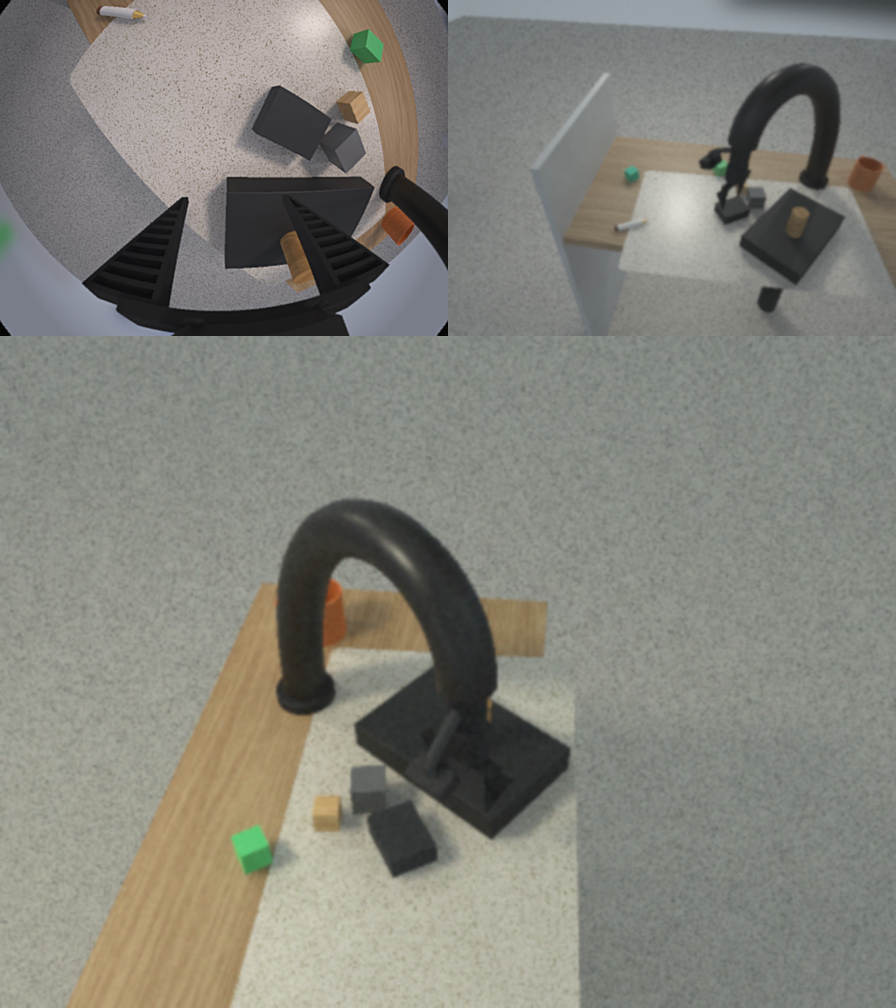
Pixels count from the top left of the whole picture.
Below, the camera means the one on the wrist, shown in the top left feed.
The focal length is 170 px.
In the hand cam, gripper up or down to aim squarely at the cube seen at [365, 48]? up
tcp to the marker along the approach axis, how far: 121 mm
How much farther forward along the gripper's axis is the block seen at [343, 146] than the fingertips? 83 mm
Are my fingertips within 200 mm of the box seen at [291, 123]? yes
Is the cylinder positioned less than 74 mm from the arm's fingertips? no
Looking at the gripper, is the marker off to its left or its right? left
